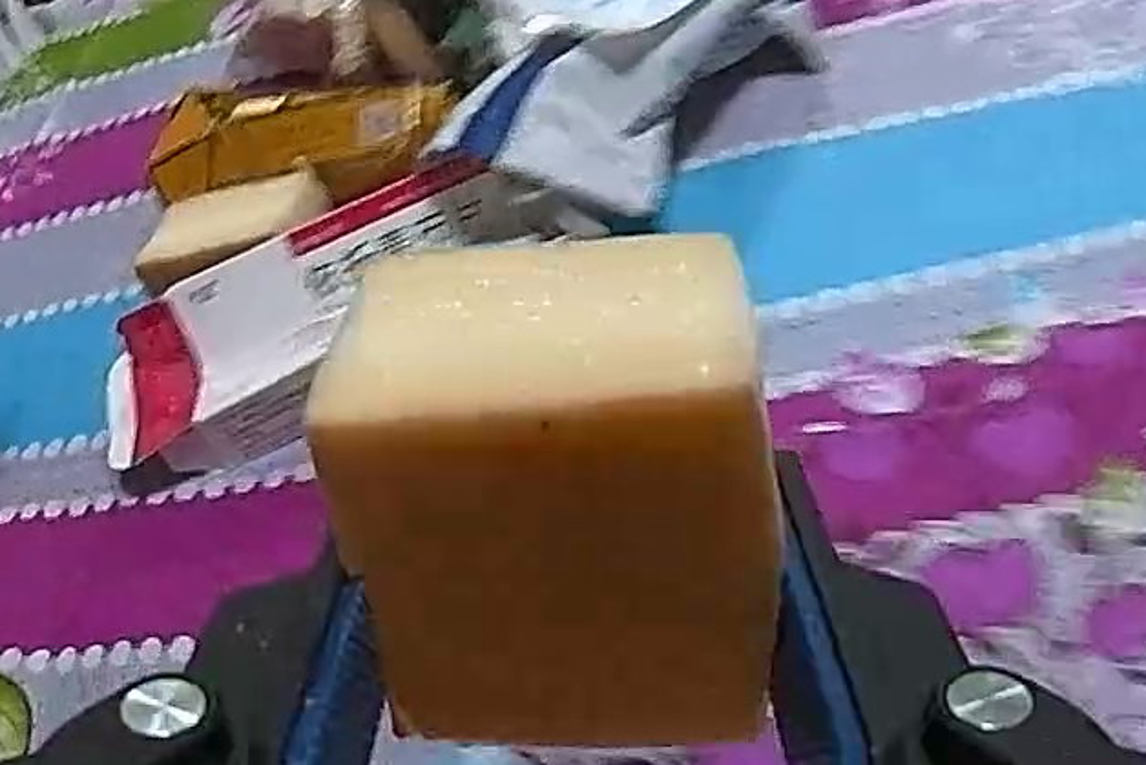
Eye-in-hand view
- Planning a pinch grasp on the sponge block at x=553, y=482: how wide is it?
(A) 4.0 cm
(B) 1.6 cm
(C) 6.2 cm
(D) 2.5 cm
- (A)
